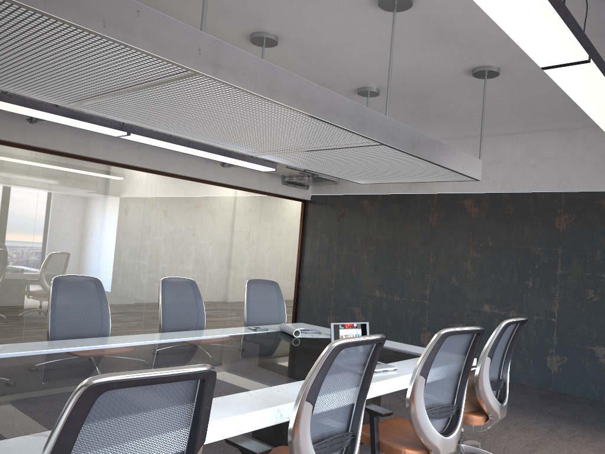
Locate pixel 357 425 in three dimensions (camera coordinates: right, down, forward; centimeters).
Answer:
(26, 93, 245)

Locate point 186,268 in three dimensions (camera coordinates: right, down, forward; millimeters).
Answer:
(-1713, 606, 7730)

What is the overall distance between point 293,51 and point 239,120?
1.79 metres

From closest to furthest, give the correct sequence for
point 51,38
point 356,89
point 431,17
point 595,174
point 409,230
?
point 51,38 → point 431,17 → point 356,89 → point 595,174 → point 409,230

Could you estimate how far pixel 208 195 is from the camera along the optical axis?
7.99 meters

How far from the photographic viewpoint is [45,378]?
266 cm

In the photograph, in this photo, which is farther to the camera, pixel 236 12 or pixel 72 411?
pixel 236 12

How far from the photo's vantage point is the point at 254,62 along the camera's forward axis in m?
2.72

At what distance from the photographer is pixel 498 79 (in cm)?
519

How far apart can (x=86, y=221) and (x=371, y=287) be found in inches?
175

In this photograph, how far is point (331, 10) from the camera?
401 centimetres

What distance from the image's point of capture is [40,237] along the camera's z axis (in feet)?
20.2

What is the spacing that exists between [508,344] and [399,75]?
285 cm

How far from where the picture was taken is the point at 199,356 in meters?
3.47

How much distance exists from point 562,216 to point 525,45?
5.14 m

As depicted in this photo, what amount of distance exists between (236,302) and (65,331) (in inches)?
184

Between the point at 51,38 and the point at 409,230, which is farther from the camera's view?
the point at 409,230

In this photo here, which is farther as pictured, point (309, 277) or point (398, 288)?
point (309, 277)

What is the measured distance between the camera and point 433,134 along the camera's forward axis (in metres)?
7.64

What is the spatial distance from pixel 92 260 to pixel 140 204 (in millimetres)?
990

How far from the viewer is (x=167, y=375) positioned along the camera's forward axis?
1348 millimetres

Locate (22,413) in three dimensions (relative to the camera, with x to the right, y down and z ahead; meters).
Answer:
(-1.14, 0.76, 2.13)

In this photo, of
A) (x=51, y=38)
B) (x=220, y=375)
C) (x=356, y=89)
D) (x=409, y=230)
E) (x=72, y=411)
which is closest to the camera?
(x=72, y=411)
